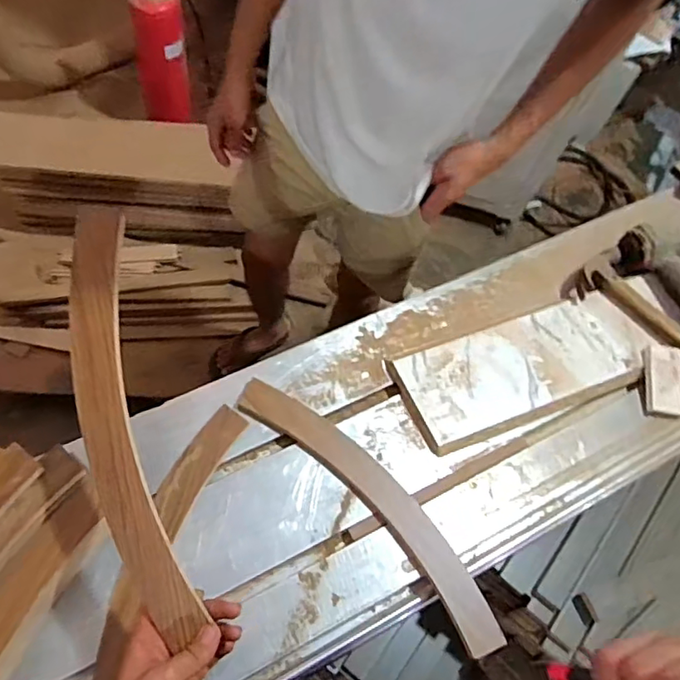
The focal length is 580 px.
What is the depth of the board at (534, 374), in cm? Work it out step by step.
Edges: (409, 413), (638, 326)
Real size ~ 35.9 cm
Size in the image = sqrt((638 - 409)**2 + (413 - 326)**2) = 245 px
Distance from the camera = focal length * real size / size in the image = 580 * 35.9 / 245 = 85.0 cm
